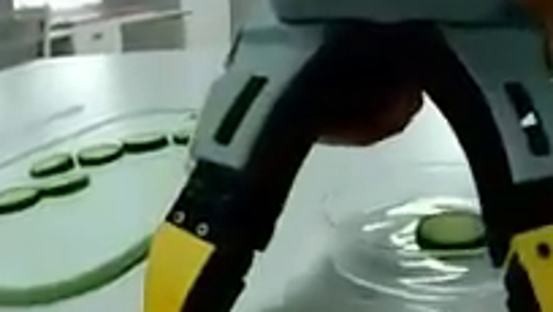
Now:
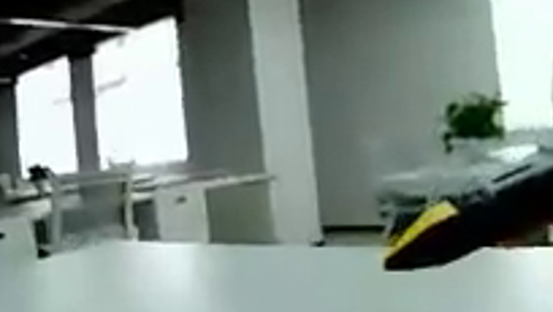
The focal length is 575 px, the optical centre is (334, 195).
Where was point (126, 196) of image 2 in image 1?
[43, 34]
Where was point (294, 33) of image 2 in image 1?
out of view
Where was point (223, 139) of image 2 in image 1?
out of view
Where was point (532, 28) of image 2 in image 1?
out of view
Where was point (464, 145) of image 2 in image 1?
out of view
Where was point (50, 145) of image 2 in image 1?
out of view
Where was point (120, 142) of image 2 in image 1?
out of view
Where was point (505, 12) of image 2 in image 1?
out of view
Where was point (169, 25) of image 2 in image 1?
out of view
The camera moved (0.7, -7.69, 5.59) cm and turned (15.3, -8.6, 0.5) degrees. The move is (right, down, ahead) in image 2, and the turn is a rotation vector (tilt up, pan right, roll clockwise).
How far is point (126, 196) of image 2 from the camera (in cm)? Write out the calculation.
Same point in image 1: (43, 34)
Lens distortion: too large to triangulate
Estimated depth ≈ 283.0 cm
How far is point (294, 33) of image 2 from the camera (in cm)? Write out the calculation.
Same point in image 1: out of view, so can't triangulate
Estimated depth ≈ 496.4 cm
